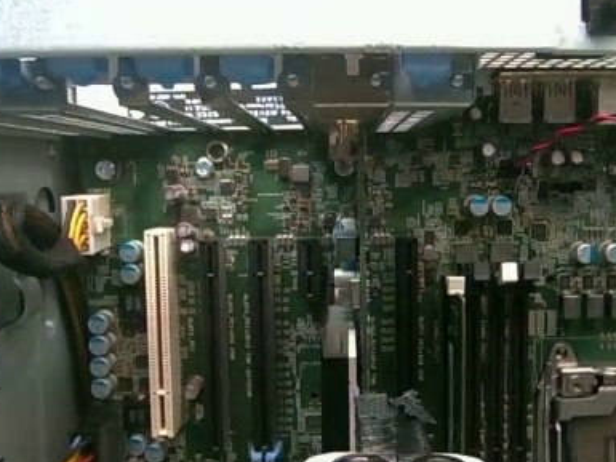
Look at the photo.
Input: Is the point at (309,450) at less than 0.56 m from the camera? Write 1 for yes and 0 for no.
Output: 1
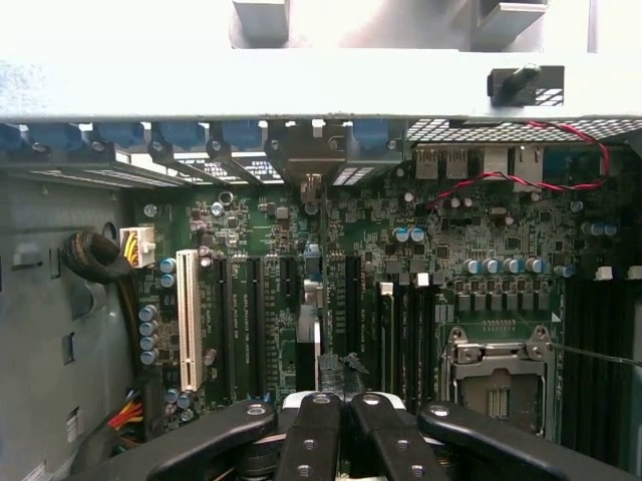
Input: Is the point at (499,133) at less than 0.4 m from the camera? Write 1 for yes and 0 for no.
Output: 1
